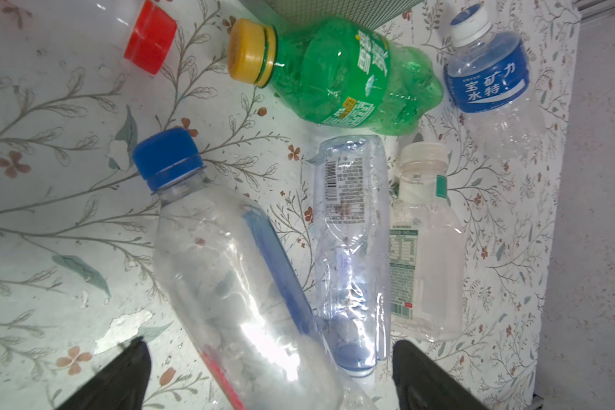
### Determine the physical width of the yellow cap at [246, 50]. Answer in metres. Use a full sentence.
The breadth of the yellow cap at [246, 50] is about 0.028 metres.

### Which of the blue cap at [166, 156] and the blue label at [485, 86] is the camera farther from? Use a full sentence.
Out of the blue cap at [166, 156] and the blue label at [485, 86], the one further from the camera is the blue label.

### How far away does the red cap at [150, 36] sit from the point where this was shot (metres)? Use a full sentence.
The distance between the lens and the red cap at [150, 36] is 0.130 metres.

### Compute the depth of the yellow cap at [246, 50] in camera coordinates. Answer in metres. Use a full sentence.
The camera is separated from the yellow cap at [246, 50] by 0.139 metres.

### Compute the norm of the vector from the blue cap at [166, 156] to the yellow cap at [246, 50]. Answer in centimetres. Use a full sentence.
The vector from the blue cap at [166, 156] to the yellow cap at [246, 50] has a length of 7.0 centimetres.

